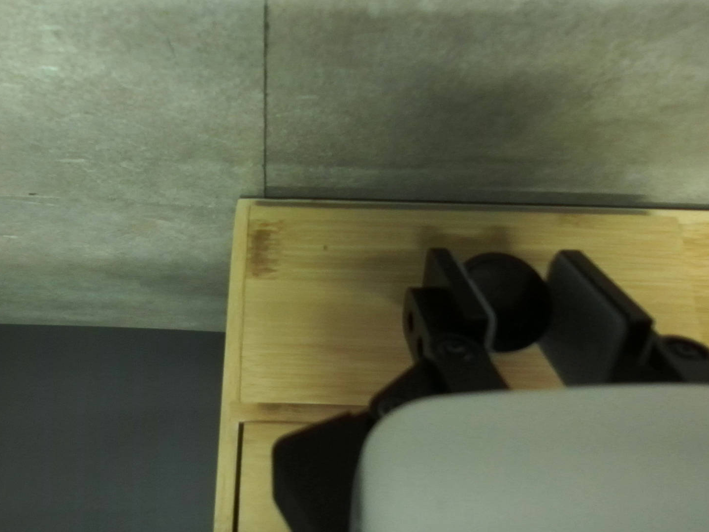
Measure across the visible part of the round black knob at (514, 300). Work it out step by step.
True span ~ 2.9 cm
Opposite edges: (498, 252), (529, 345)
Span in pixels = sqrt((529 - 498)**2 + (345 - 252)**2) = 98 px
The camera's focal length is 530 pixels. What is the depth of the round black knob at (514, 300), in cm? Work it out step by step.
Depth = focal length * true span / span in pixels = 530 * 2.9 / 98 = 15.7 cm
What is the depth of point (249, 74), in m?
0.137
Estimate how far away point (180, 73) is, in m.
0.139
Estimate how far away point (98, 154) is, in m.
0.183
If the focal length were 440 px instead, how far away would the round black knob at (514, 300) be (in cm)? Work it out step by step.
Depth = focal length * true span / span in pixels = 440 * 2.9 / 98 = 13.0 cm
